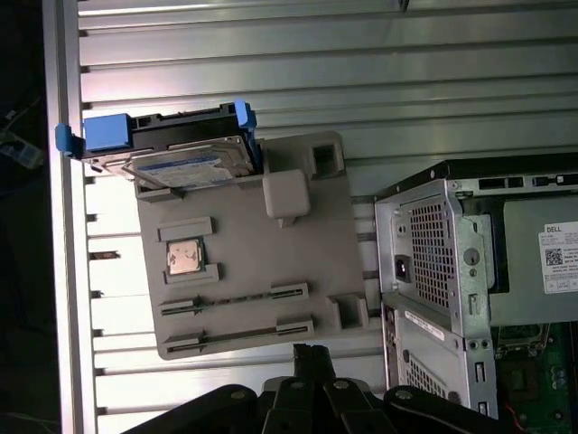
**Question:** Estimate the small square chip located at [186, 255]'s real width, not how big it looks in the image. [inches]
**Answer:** 1.3 in

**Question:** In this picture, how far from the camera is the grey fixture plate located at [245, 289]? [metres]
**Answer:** 0.363 m

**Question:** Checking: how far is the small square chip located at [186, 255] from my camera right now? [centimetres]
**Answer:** 35.5 cm

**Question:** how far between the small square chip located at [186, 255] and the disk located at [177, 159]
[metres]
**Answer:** 0.137 m

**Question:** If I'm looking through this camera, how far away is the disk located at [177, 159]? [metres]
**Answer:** 0.244 m

